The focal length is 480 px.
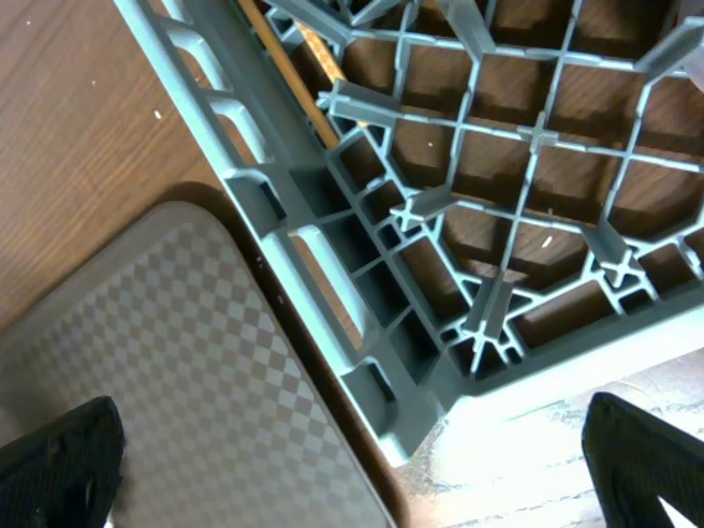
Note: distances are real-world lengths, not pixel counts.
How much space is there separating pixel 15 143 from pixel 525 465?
452 mm

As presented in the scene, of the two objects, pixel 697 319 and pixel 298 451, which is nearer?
pixel 697 319

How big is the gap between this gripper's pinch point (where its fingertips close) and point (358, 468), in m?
0.25

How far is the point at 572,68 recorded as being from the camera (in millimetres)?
230

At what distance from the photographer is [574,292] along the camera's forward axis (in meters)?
0.25

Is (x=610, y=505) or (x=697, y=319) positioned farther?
(x=697, y=319)

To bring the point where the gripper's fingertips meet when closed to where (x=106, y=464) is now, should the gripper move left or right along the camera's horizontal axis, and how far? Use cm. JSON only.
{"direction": "left", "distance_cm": 4.5}

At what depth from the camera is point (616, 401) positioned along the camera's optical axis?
87 mm

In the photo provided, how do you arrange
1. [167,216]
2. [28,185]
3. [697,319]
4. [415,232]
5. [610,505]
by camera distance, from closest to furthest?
[610,505]
[697,319]
[415,232]
[167,216]
[28,185]

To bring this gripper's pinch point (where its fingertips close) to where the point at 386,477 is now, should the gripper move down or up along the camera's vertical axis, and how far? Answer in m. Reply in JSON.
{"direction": "down", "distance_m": 0.110}

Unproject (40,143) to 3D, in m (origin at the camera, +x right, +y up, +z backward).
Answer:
(-0.250, 0.097, -0.373)

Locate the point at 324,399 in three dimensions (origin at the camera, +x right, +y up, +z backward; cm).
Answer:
(-1.8, -9.2, -32.2)

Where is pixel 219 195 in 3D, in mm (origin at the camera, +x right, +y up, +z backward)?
(-90, 46, -321)

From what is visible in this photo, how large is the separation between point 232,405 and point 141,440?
0.11 meters

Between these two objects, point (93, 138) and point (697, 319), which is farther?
point (93, 138)

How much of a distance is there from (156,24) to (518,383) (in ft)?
0.78

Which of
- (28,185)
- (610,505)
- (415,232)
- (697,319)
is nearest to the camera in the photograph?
(610,505)

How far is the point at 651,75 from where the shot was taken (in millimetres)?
204

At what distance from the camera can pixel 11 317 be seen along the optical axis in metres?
0.43

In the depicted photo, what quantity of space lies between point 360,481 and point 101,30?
0.36 metres

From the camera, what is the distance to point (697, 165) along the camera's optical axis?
20.9 centimetres

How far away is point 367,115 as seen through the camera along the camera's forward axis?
0.698 feet

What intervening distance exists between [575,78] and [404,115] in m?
0.08

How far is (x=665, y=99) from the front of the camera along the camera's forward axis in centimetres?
22.1

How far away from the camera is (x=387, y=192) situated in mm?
272

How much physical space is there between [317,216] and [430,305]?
90 mm

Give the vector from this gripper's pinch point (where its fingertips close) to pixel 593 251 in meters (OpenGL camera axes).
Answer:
(0.111, 0.040, -0.121)
